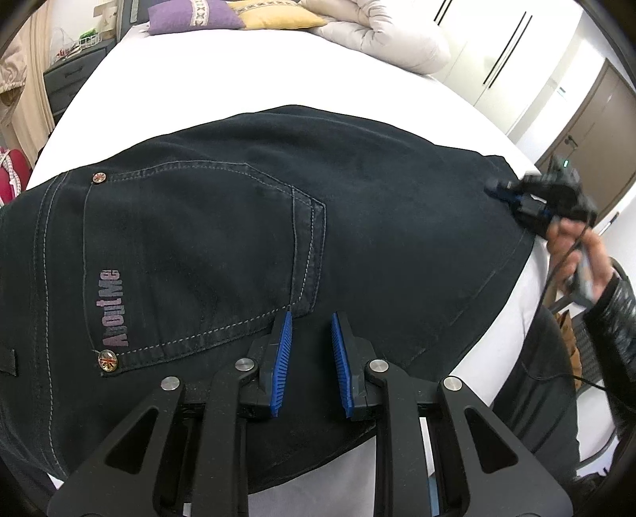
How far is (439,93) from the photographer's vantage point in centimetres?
79.3

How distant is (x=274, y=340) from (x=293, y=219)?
0.086m

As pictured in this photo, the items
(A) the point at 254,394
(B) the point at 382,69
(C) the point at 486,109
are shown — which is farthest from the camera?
(C) the point at 486,109

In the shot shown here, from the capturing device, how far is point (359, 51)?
773mm

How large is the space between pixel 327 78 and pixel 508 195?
1.425 feet

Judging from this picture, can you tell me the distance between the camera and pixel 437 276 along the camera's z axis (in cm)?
18.0

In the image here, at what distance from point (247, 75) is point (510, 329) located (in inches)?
22.21

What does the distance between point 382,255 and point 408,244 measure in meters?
0.031

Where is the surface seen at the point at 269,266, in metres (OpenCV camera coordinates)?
(-0.023, 0.004, 0.141)

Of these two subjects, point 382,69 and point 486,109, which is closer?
point 382,69

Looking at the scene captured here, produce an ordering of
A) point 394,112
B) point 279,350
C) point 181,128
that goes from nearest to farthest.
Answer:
point 279,350 < point 181,128 < point 394,112

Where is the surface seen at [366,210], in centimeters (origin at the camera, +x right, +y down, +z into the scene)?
(4.4, -3.8, 19.0)

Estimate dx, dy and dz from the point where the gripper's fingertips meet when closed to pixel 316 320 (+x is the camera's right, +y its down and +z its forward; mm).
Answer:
(3, 0, 6)

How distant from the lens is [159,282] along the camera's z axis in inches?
4.54

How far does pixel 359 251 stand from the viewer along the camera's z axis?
168 millimetres

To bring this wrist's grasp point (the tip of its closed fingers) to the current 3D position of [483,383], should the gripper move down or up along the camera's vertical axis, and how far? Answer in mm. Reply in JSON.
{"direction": "down", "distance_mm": 76}

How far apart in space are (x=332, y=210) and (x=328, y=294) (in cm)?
6.3

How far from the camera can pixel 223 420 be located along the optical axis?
0.055 m

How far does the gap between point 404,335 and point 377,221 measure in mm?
88

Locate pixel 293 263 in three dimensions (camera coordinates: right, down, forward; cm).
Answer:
(-1.0, 0.3, 14.8)

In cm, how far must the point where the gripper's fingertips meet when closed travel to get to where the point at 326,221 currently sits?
7.3

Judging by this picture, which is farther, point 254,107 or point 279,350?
point 254,107

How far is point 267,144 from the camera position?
198mm

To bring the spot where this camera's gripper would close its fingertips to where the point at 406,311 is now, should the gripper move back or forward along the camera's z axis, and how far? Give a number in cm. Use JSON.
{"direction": "forward", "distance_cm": 2.7}

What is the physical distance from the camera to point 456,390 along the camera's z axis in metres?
0.064

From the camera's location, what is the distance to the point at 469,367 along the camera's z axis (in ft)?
0.542

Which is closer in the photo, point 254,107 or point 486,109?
point 254,107
